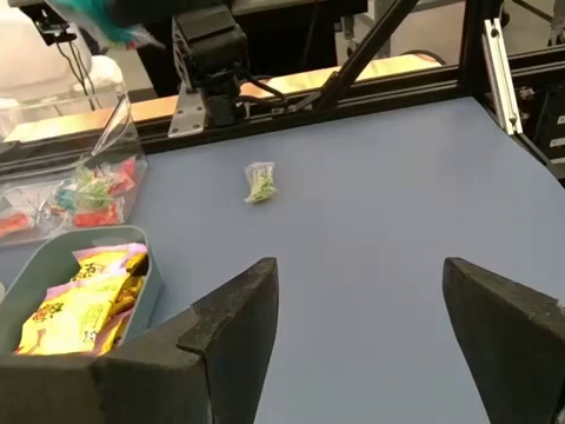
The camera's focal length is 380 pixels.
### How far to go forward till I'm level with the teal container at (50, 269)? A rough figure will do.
Approx. 0.21m.

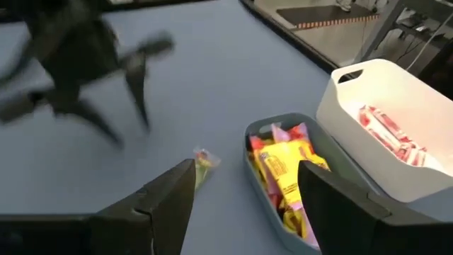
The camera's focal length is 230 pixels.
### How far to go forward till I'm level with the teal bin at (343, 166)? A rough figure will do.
Approx. 0.13m.

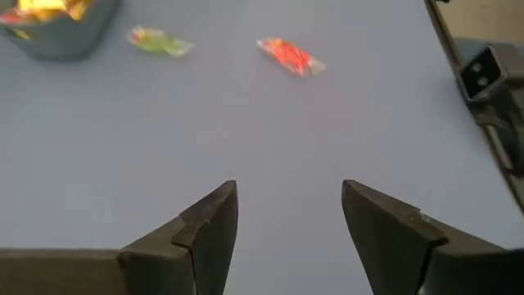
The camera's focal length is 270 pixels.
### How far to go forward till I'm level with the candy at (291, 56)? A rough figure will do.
Approx. 0.23m.

